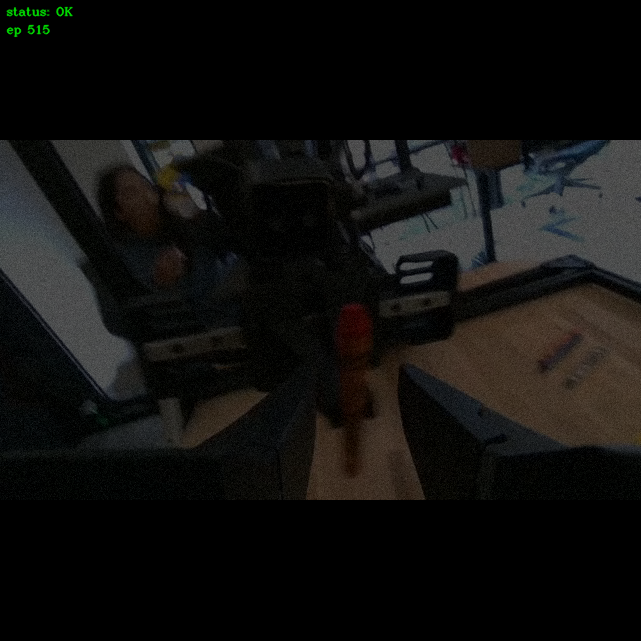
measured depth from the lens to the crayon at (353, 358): 4.0 inches
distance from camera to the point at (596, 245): 89.8 inches
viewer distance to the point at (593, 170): 121.1 inches
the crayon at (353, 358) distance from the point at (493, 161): 90.5 inches
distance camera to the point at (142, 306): 6.5 inches
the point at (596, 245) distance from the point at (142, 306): 117.0 inches
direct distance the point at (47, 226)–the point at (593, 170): 180.7 inches
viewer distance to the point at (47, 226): 93.1 inches
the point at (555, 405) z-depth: 14.7 inches
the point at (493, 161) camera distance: 76.3 inches
